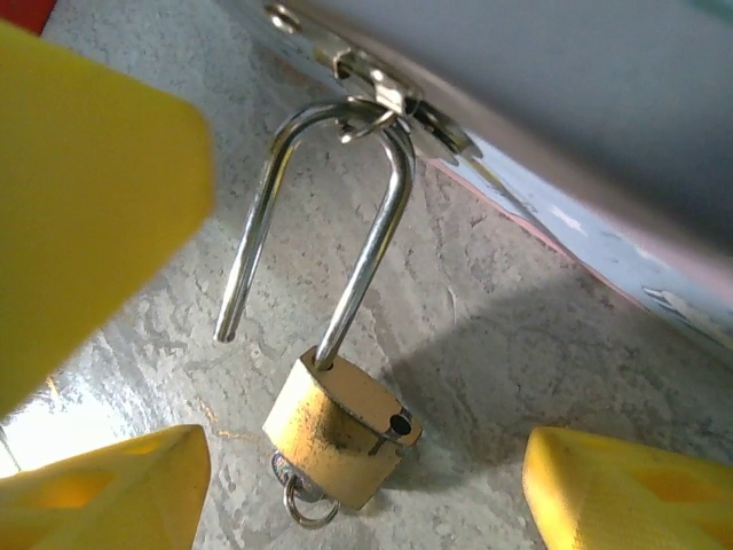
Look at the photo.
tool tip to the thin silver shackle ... 6.6 centimetres.
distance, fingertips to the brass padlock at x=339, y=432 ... 0.8 centimetres.
